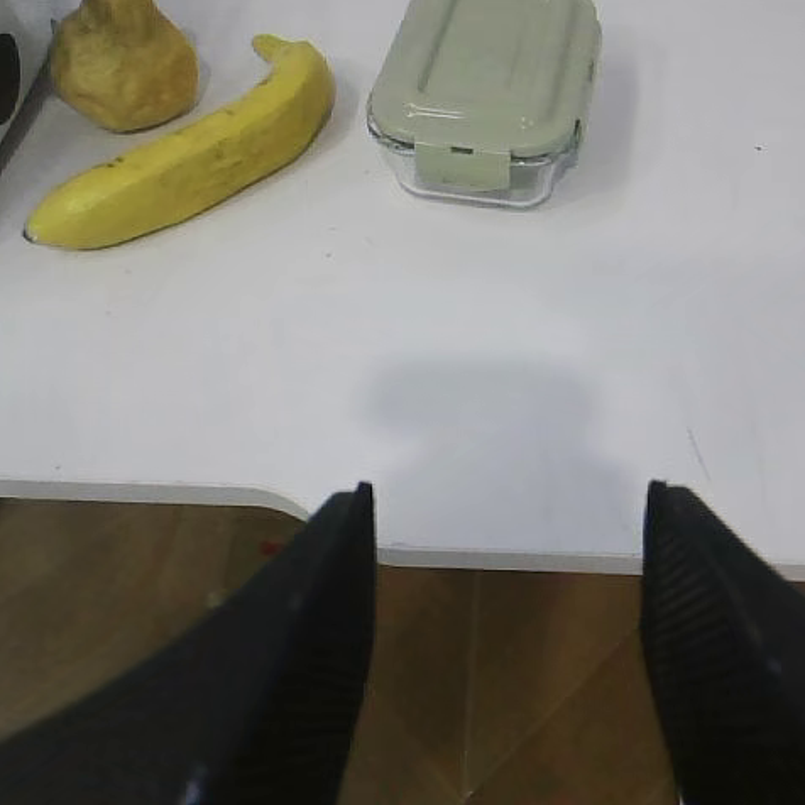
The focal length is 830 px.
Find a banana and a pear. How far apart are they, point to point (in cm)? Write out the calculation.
Banana: pixel (185, 171), depth ≈ 40.3 cm
Pear: pixel (122, 65), depth ≈ 42.7 cm
Difference across the image ≈ 7.2 cm
Depth difference = 42.7 - 40.3 = 2.4 cm
Straight-line distance = √(difference across the image² + depth difference²) = √(7.2² + 2.4²) = 7.6 cm
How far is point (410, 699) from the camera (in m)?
0.996
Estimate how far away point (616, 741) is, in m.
0.978
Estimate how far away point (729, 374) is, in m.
0.377
